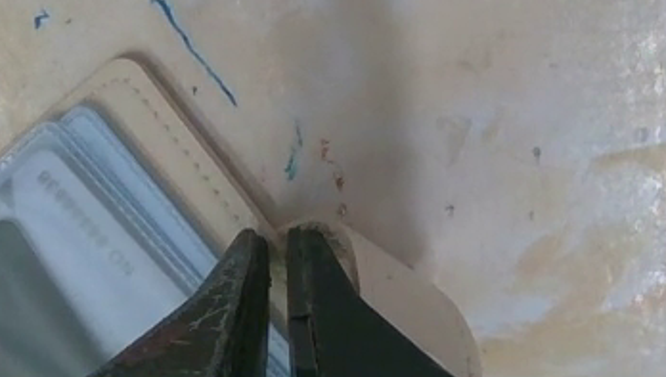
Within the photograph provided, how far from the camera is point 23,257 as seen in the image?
0.161m

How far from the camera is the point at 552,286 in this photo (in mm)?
153

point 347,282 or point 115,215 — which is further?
point 115,215

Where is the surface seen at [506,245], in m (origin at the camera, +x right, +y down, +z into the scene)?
(0.031, 0.010, 0.152)

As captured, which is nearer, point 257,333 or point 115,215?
point 257,333

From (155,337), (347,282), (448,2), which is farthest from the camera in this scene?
(448,2)

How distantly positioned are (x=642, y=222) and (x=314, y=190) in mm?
58

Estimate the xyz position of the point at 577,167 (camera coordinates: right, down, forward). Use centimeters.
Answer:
(4.2, -0.4, 14.6)

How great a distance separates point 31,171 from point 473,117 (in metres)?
0.084

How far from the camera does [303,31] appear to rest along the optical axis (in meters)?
0.144

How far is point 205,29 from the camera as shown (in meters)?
0.145

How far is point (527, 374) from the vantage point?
0.159 m

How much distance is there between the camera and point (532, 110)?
0.143 m

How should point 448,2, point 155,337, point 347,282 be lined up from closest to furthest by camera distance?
point 155,337 < point 347,282 < point 448,2

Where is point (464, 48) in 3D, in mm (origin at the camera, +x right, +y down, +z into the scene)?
(22, -24, 141)

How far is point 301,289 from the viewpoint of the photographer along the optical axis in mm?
114

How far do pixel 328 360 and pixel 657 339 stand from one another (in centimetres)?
8.9

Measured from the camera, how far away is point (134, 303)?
6.32 inches

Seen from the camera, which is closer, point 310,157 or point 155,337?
point 155,337

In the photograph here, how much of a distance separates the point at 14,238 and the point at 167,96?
0.141 ft

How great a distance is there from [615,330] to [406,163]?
4.9cm

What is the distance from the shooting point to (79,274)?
0.161 metres
